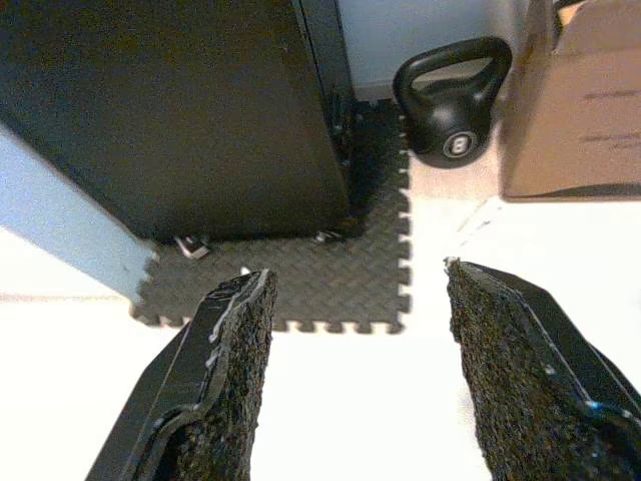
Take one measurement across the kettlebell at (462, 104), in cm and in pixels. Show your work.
Real size ≈ 23.0 cm
Edges: (444, 46), (478, 156)
Size in the image = √((478 - 444)² + (156 - 46)²) = 115 px
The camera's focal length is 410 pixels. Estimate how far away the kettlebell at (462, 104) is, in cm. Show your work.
Distance from the camera = focal length × real size / size in the image = 410 × 23.0 / 115 = 82.0 cm
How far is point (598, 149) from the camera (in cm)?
66.0
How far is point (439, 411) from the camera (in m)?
0.645
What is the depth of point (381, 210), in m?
0.813
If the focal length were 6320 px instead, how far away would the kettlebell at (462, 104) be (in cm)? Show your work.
Distance from the camera = focal length × real size / size in the image = 6320 × 23.0 / 115 = 1264.0 cm
